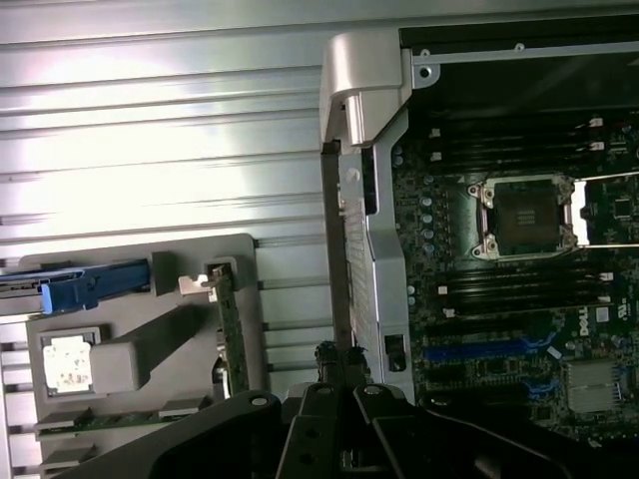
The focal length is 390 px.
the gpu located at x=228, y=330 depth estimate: 29.6 cm
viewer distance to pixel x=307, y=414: 9.5 cm
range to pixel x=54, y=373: 34.9 cm
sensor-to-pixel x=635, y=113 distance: 35.1 cm
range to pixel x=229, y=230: 37.0 cm
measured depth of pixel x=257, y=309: 36.8 cm
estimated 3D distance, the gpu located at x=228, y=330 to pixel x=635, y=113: 40.3 cm
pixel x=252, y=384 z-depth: 36.8 cm
